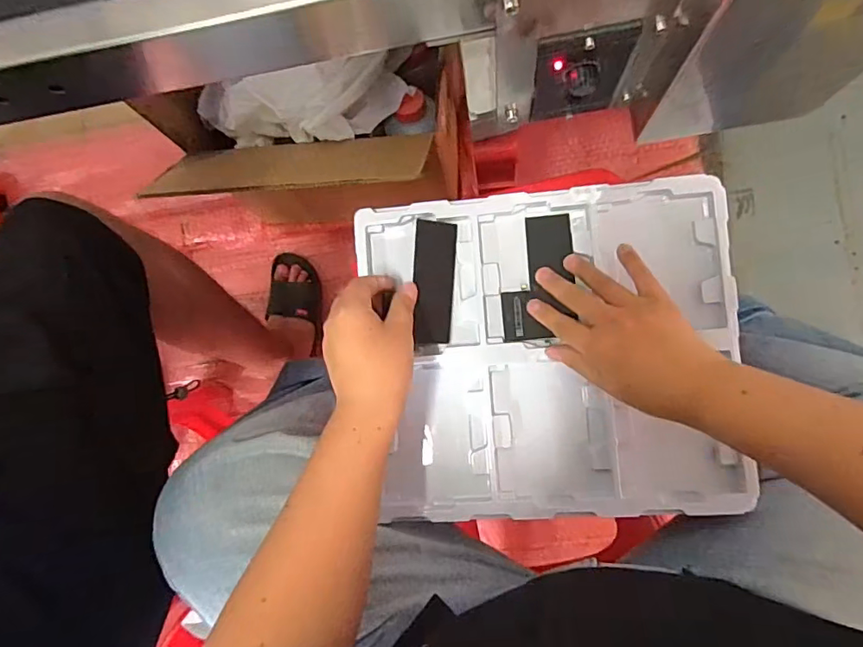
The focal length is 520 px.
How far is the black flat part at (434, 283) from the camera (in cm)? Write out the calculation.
Edges: (436, 220), (428, 346)
True span ≈ 11.2 cm
Apparent span = √((436 - 428)² + (346 - 220)²) = 126 px
Distance = focal length · true span / apparent span = 520 · 11.2 / 126 = 46.2 cm
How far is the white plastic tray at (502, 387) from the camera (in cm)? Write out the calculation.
Edges: (356, 270), (731, 270)
True span ≈ 32.6 cm
Apparent span = 731 - 356 = 375 px
Distance = focal length · true span / apparent span = 520 · 32.6 / 375 = 45.2 cm
